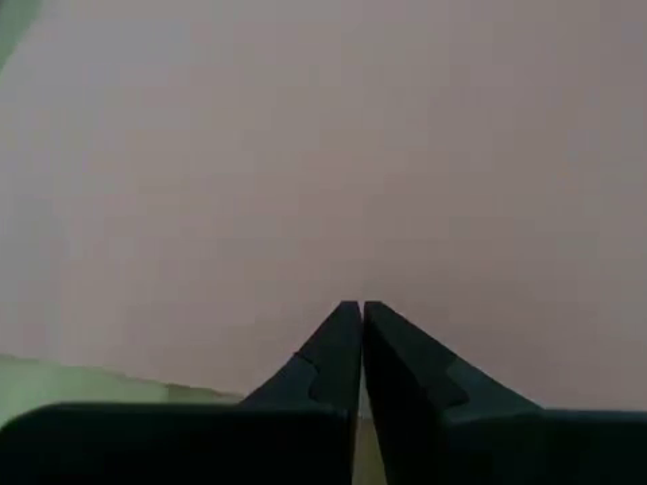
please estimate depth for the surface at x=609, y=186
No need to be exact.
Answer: around 12 cm
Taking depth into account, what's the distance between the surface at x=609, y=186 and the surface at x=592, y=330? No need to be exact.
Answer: around 4 cm
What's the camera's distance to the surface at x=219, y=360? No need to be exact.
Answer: around 12 cm
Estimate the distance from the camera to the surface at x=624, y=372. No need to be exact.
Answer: around 10 cm
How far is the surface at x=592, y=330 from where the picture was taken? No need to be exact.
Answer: around 11 cm
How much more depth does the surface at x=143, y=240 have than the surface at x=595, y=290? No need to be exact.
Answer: around 3 cm
